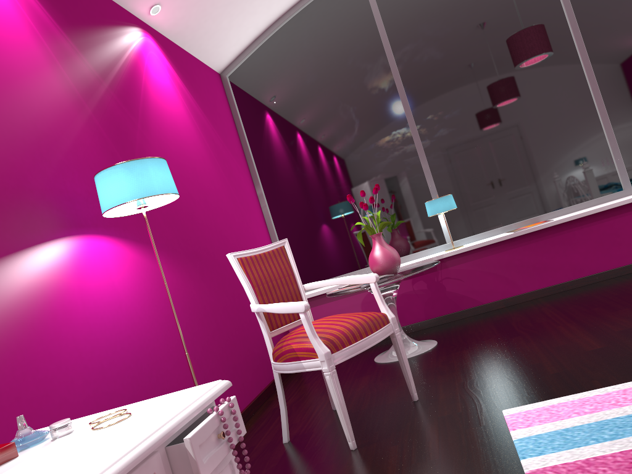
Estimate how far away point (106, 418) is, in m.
1.066
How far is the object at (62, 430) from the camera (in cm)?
104.2
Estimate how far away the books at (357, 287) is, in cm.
344.4
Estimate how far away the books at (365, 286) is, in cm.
346.7
